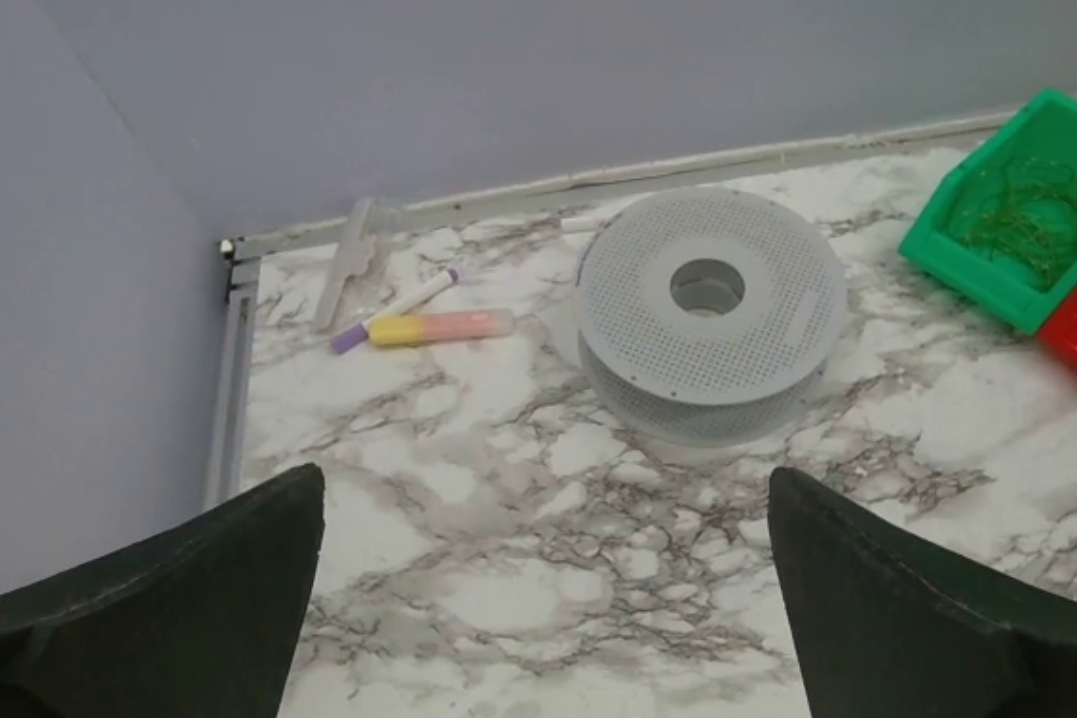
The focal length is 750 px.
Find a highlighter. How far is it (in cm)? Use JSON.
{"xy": [492, 323], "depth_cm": 61.6}
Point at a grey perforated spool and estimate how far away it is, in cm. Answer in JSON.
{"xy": [709, 287], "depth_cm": 57.1}
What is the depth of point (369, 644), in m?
0.499
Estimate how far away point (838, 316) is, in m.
0.524
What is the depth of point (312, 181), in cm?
68.1
